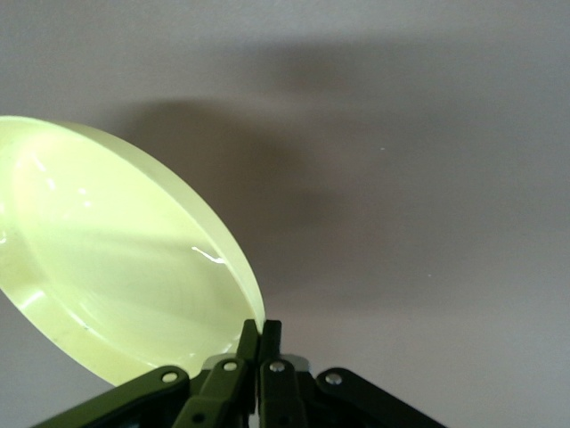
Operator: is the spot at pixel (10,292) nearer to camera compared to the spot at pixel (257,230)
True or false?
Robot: true
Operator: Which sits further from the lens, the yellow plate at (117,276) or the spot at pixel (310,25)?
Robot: spot at pixel (310,25)
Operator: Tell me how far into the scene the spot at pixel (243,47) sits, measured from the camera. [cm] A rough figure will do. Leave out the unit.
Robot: 24
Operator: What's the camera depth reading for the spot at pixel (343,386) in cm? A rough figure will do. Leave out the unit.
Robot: 10
